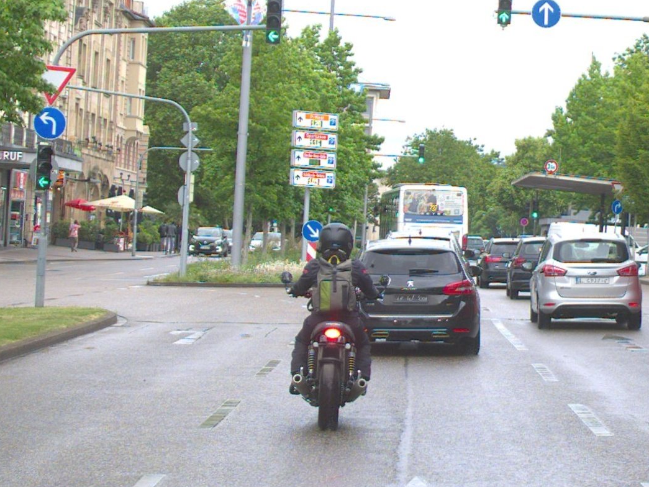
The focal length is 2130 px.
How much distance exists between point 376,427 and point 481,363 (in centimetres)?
865

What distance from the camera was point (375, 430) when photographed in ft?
54.6

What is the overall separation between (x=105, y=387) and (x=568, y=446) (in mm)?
6519

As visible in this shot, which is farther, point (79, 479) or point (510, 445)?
point (510, 445)

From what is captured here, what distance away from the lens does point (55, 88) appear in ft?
114

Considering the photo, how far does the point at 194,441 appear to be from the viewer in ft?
51.1

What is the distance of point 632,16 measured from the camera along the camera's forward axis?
41546 millimetres

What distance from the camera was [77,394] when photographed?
1970 cm

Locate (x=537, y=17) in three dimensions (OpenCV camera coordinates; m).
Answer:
(4.17, -4.41, 41.65)

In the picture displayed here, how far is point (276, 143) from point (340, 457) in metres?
49.8

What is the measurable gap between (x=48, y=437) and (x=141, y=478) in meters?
2.48

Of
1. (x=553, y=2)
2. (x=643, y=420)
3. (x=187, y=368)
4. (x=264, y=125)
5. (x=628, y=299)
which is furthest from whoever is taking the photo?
(x=264, y=125)

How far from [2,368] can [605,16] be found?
2148 centimetres

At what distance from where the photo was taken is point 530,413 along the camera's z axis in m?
18.2

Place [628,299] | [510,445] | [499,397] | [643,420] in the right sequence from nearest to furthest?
[510,445], [643,420], [499,397], [628,299]

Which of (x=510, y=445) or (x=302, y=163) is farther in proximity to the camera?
(x=302, y=163)

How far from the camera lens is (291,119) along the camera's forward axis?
213 ft

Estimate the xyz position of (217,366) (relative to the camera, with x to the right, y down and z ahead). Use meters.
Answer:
(-1.21, 1.38, 24.01)

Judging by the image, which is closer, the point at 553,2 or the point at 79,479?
the point at 79,479

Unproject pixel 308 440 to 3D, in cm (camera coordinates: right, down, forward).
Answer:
(-12, 146, 1582)

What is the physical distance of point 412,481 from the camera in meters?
13.4

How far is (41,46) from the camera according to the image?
33062mm

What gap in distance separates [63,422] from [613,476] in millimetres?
5113
